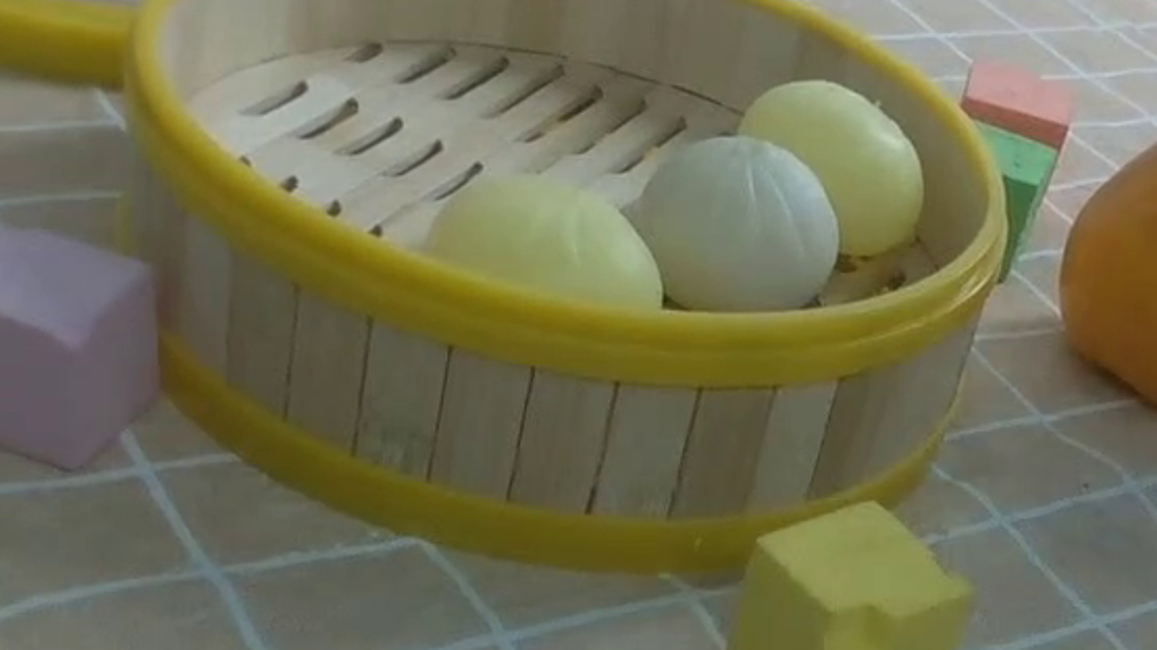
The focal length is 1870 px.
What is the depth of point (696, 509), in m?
0.430
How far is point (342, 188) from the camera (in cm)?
48.6
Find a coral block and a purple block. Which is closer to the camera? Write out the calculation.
Coral block: at (1012, 103), depth: about 61.3 cm
Purple block: at (40, 305), depth: about 39.4 cm
Comparison: 39.4 < 61.3
Closer to the camera: purple block
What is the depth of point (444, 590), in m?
0.409
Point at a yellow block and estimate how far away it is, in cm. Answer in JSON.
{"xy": [854, 613], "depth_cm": 38.7}
